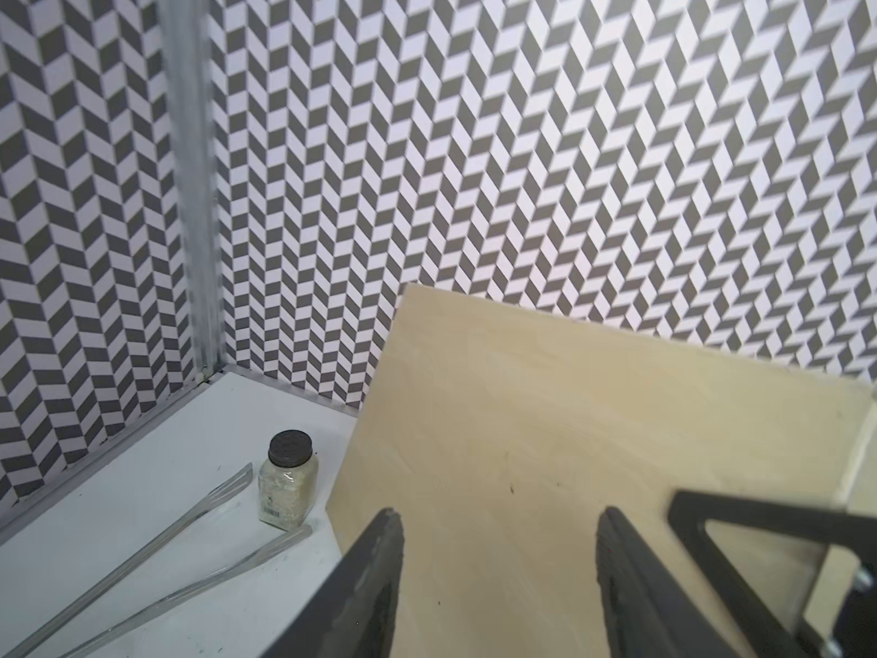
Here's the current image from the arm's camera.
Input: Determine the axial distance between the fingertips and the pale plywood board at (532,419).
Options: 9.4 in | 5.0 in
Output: 5.0 in
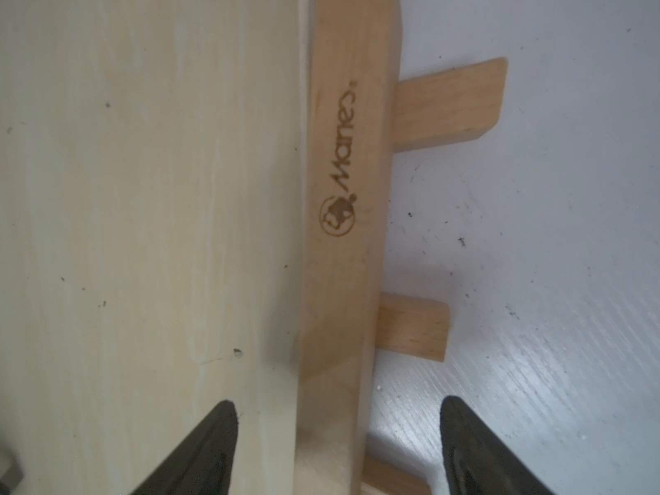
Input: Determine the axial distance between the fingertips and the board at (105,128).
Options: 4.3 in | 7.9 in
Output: 4.3 in
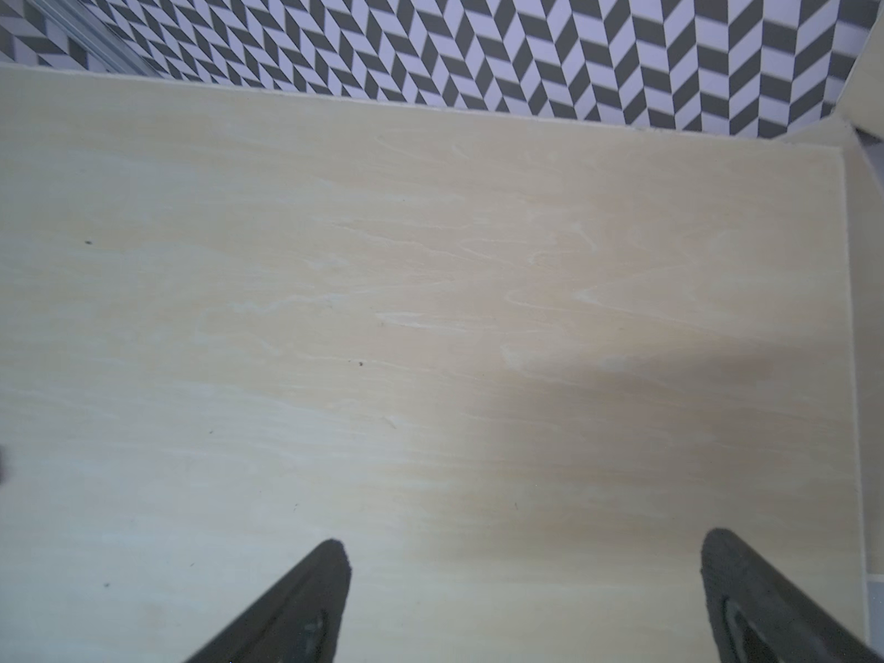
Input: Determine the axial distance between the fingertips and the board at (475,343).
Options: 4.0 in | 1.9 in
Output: 4.0 in
